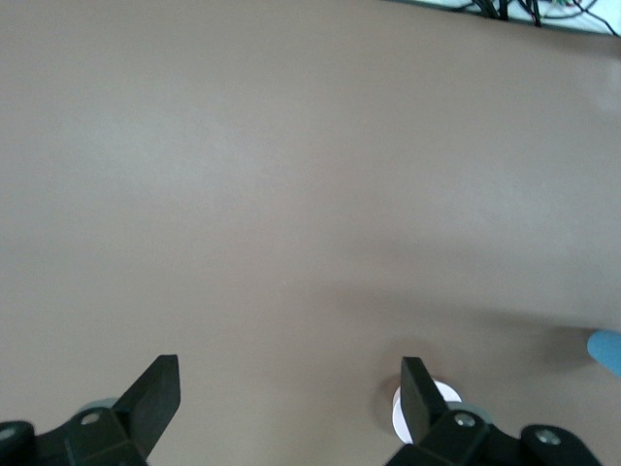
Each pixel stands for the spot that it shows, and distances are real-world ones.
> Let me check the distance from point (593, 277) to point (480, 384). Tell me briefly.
About 10.6in.
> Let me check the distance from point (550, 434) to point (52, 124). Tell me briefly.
About 28.7in.
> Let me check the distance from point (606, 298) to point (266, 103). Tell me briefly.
About 26.3in.
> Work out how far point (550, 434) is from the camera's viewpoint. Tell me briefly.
3.8in, roughly.
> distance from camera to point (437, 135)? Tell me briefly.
Maybe 24.1in.
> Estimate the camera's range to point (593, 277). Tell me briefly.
Roughly 25.3in from the viewpoint.
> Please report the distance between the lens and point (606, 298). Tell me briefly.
Roughly 25.4in from the viewpoint.
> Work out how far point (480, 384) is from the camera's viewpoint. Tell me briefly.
Close to 25.8in.
